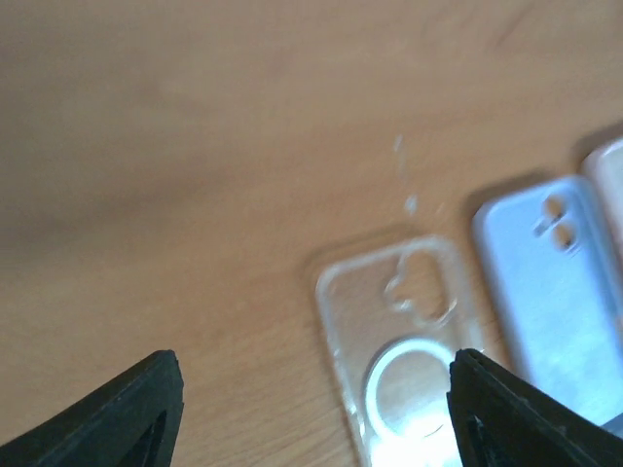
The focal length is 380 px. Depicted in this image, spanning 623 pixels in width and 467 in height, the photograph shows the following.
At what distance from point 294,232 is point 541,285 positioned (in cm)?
14.7

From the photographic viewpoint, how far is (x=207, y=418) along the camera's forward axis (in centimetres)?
17.4

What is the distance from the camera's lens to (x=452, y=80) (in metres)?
0.220

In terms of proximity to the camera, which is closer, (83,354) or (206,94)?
(83,354)

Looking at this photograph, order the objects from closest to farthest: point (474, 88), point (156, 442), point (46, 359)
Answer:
point (156, 442) → point (46, 359) → point (474, 88)

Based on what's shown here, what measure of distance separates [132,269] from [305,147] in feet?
0.334

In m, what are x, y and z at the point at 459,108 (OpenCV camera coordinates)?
(0.088, -0.073, 0.220)

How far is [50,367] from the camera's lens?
161 mm

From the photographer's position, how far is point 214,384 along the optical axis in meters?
0.176

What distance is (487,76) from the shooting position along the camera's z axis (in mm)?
226

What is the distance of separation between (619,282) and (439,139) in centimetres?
14.5

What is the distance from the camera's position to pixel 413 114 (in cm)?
21.2

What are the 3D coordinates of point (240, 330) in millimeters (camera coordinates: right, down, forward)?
(-32, 46, 181)

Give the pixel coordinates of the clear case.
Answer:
[399, 341]

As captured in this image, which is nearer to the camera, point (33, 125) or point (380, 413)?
point (33, 125)

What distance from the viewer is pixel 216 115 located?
0.614ft

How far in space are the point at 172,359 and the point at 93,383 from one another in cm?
9.9

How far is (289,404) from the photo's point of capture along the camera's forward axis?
18.3cm
